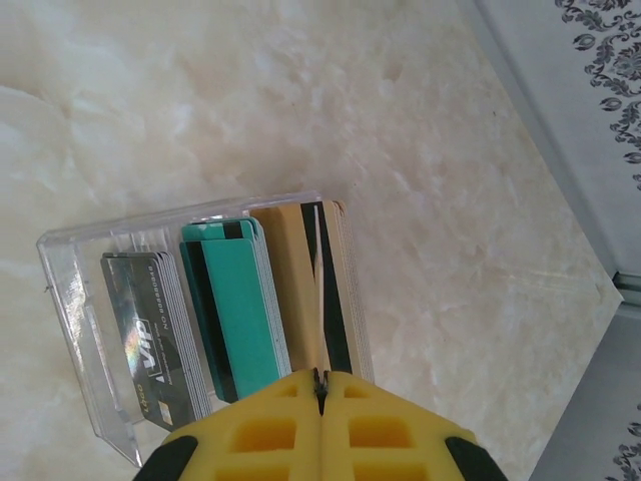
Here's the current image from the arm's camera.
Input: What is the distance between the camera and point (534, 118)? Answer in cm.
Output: Roughly 35.1 centimeters.
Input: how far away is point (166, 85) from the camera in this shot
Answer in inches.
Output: Roughly 7.9 inches.
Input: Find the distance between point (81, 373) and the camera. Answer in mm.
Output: Roughly 193 millimeters.
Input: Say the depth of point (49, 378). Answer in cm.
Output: Roughly 18.7 centimeters.
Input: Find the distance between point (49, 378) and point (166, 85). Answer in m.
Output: Roughly 0.155 meters.
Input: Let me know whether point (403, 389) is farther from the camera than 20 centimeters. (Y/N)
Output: Y.
